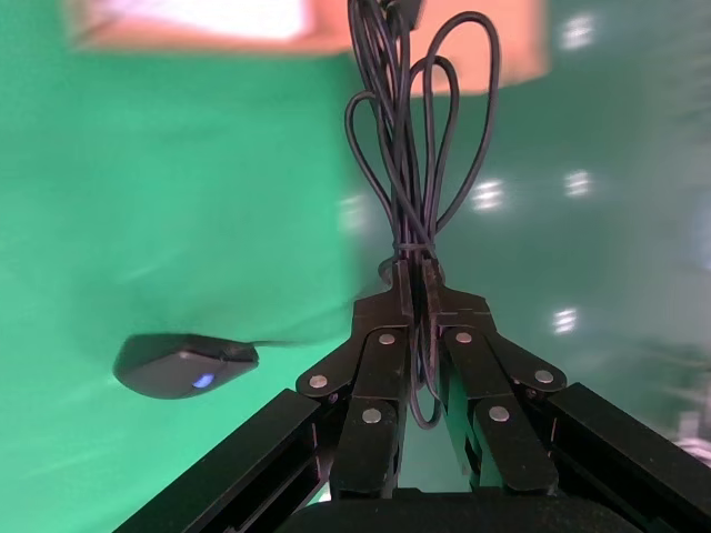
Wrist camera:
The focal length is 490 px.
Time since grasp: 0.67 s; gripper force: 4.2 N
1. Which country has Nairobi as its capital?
Kenya
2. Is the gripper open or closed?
Closed, or nearly so
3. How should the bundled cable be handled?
Grip it gently, without yanking
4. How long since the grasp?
It has been 0.67 s since the grasp.
5. farther from camera: the spot at (x=567, y=141) than the spot at (x=114, y=371)?
Yes
6. Is the spot at (x=506, y=201) less than 40 centimeters from the camera?
No
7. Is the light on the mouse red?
No, it's blue
8. I want to know how far the mouse @ (x=184, y=365) is from the camera.
Roughly 36.5 centimeters
